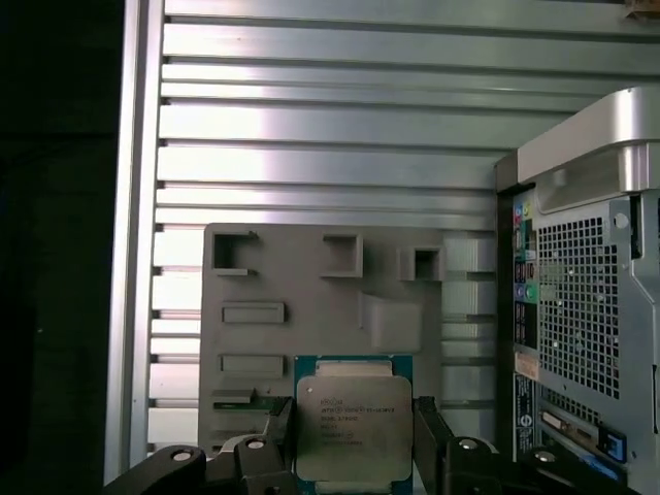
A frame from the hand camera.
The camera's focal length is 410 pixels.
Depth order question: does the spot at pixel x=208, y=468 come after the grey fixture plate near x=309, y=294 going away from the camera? No
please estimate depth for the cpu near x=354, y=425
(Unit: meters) The camera is 0.149 meters from the cpu near x=354, y=425.
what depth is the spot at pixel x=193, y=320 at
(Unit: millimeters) Its depth is about 372 millimeters.
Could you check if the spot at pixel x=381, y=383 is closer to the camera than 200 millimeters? Yes
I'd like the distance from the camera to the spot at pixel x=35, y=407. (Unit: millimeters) 1170 millimeters from the camera.
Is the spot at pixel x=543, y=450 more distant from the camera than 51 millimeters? Yes
